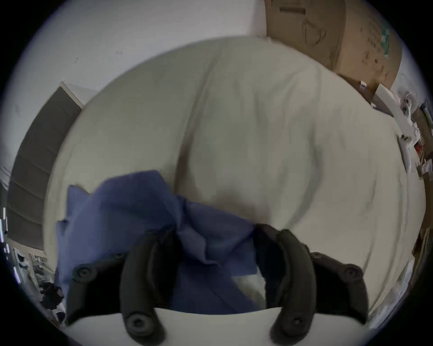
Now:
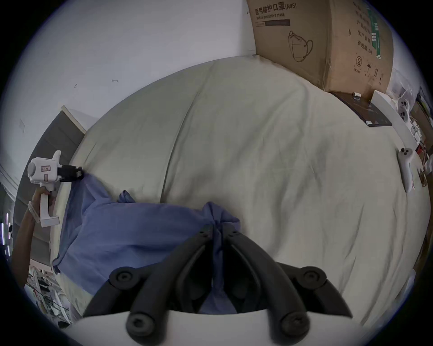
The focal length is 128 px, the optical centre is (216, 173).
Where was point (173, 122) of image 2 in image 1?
[194, 79]
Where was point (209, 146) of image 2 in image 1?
[239, 95]
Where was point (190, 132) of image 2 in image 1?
[215, 85]
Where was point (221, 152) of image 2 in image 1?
[252, 100]
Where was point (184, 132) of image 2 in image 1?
[208, 85]
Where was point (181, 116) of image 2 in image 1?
[202, 75]
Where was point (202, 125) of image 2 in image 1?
[227, 81]
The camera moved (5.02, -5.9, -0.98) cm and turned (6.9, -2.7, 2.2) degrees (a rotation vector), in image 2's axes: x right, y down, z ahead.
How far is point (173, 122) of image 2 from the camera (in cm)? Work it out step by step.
In image 1: (194, 79)
Lens distortion: too large to triangulate
Estimated depth ≈ 25.7 cm
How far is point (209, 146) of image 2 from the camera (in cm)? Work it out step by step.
In image 1: (239, 95)
Lens distortion: too large to triangulate
Estimated depth ≈ 19.5 cm
